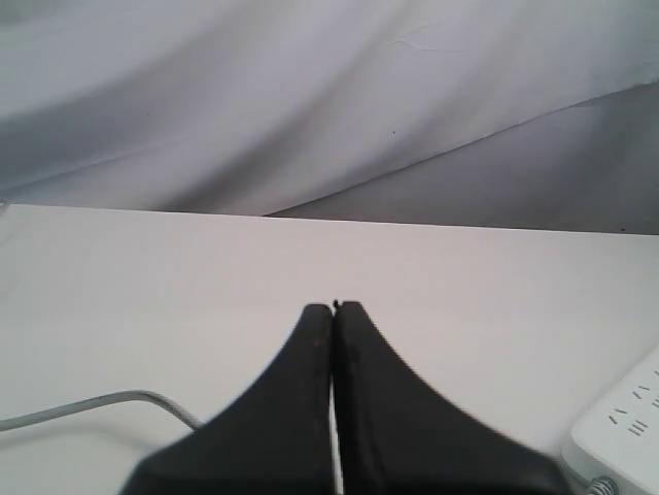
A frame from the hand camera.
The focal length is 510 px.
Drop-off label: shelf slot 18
### ok so point (491, 250) and point (455, 128), which one is further away from the camera in this shot
point (455, 128)

### distance from camera to point (317, 420), in mm?
68

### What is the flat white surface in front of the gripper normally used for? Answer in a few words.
Putting things on

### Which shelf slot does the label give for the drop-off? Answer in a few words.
Slot 18

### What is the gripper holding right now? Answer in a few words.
Nothing

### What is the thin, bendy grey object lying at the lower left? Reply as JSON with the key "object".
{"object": "cable"}

### Give me the range from the camera to the spot located at (626, 432). Measure in mm.
347

